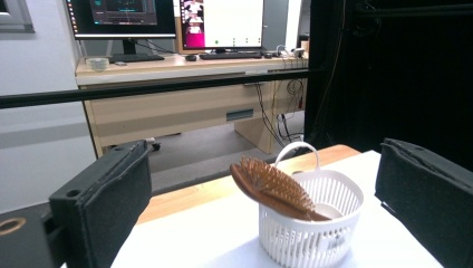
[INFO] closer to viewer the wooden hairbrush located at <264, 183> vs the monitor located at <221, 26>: the wooden hairbrush
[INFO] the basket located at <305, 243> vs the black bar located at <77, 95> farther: the black bar
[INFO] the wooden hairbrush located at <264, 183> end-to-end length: 13.0cm
